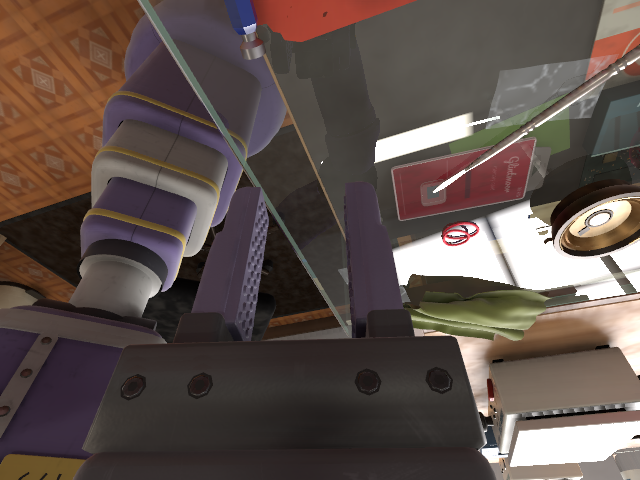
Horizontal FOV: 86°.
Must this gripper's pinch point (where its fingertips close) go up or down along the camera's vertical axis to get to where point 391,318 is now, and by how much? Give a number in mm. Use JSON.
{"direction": "down", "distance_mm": 33}

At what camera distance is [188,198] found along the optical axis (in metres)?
0.592

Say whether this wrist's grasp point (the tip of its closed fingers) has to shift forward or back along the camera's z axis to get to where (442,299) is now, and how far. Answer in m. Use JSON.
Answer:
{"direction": "forward", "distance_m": 0.175}

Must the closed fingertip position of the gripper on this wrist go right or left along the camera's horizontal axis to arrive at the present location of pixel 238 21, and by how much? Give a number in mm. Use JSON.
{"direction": "left", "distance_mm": 26}

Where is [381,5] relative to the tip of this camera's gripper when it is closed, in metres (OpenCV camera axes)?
(0.030, -0.081, 0.011)

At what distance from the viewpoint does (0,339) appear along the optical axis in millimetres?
356

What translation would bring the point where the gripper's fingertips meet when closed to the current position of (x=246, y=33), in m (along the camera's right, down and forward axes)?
(-0.024, -0.069, 0.010)

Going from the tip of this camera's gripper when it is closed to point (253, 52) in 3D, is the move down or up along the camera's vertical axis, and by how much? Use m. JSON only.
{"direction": "up", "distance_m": 0.064}

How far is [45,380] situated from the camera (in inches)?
13.69

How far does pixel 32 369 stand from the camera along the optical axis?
0.347 metres

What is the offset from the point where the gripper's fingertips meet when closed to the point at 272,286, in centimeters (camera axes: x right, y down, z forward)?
(-25.3, 26.7, 175.1)

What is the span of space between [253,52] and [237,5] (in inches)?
0.67

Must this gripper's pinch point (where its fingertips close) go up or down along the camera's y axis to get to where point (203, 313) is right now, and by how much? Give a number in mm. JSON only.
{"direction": "down", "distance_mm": 32}

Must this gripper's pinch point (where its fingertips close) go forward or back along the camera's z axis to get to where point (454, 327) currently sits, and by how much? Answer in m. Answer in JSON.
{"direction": "forward", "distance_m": 0.209}

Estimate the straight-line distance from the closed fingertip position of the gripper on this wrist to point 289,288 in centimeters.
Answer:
179.5

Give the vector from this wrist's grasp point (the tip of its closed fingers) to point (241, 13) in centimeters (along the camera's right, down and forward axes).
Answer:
(-2.5, -7.3, 0.4)

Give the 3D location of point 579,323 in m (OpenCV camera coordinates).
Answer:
(0.254, 0.082, 0.339)

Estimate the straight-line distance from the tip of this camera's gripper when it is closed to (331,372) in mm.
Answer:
76
